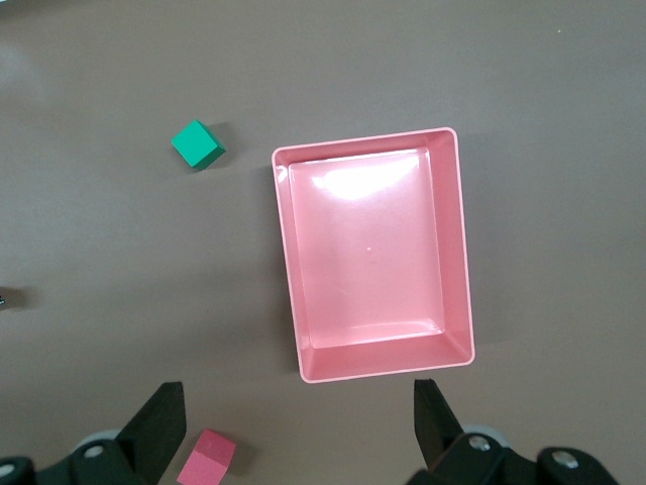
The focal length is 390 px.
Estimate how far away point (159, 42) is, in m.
0.582
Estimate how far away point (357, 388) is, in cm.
64.4
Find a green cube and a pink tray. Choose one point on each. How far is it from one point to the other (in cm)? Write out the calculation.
Green cube: pixel (196, 143), depth ≈ 55.3 cm
Pink tray: pixel (370, 206), depth ≈ 60.7 cm
Gap in the image plane ≈ 26.7 cm
Depth gap = 60.7 - 55.3 = 5.4 cm
Total distance = √(gap in the image plane² + depth gap²) = √(26.7² + 5.4²) = 27.2 cm
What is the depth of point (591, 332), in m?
0.630
